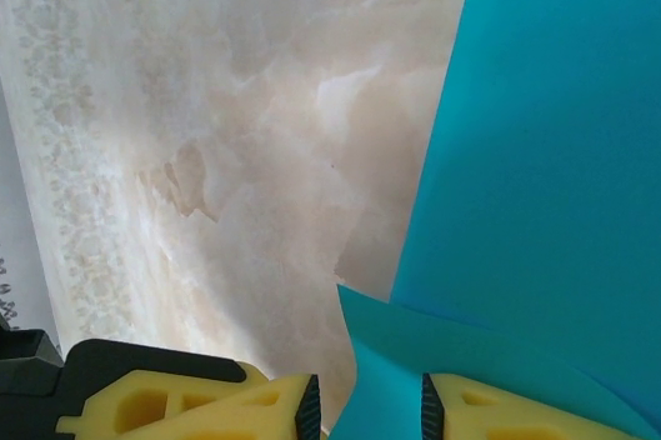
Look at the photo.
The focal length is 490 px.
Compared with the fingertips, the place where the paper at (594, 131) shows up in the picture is higher.
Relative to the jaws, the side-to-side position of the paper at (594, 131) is 3.0 cm to the right.
